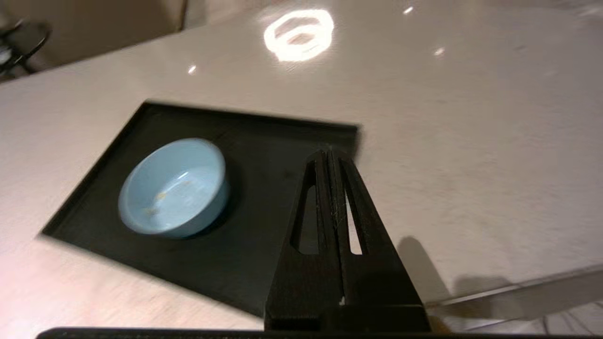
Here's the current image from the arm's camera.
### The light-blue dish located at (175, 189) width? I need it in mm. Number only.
129

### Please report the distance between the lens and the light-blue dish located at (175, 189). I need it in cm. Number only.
40.3

